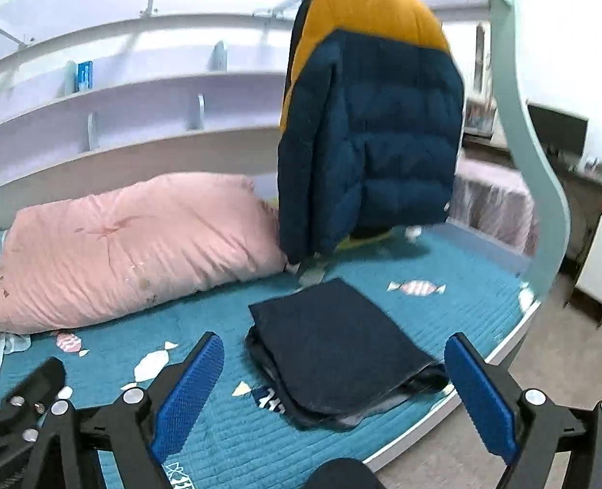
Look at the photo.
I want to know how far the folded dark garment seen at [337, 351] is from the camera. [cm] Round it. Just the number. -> 51
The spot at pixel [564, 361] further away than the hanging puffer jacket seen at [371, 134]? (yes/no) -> yes
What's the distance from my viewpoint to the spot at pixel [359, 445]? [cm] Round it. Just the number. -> 39
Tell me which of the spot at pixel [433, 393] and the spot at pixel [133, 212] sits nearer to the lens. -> spot at pixel [433, 393]
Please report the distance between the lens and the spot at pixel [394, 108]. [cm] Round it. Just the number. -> 66
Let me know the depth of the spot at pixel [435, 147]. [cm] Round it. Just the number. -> 73
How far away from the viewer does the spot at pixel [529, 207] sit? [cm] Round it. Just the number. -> 82
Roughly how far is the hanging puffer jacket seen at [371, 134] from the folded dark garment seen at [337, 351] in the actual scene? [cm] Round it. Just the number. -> 50
